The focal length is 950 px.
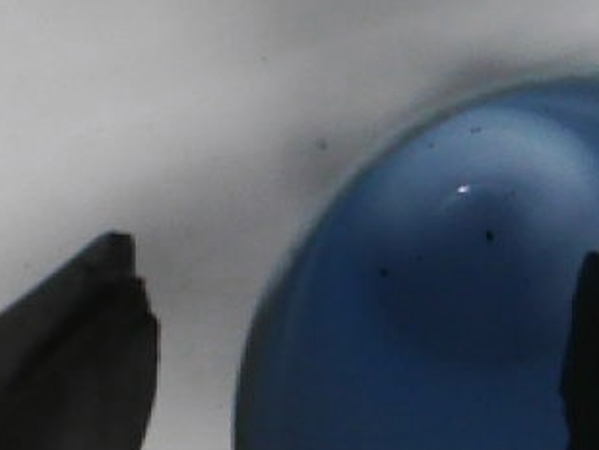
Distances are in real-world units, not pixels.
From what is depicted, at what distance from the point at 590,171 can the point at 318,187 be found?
0.165ft

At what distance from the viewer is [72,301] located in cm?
10.0

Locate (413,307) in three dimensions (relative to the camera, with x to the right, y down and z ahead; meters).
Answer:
(0.021, 0.015, 0.179)

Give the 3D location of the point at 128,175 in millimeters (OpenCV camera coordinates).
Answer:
(-31, -9, 179)

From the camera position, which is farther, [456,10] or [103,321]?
[456,10]

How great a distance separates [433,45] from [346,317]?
0.05m

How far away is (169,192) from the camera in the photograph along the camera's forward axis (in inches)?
7.08

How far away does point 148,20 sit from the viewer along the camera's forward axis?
0.571ft

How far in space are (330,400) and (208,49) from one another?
2.65 inches

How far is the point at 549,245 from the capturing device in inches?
6.93

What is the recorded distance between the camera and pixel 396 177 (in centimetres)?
17.6

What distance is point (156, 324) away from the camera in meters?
0.12

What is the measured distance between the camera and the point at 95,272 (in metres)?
0.11

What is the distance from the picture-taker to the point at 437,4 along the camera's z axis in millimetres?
171

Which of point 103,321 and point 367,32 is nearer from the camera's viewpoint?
point 103,321

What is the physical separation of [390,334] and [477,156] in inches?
1.45

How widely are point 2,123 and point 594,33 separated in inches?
4.34

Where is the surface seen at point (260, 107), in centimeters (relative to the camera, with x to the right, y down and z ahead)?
(-0.7, -2.2, 17.6)

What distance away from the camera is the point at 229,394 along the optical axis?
0.19 metres

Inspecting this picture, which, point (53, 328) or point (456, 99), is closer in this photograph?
point (53, 328)
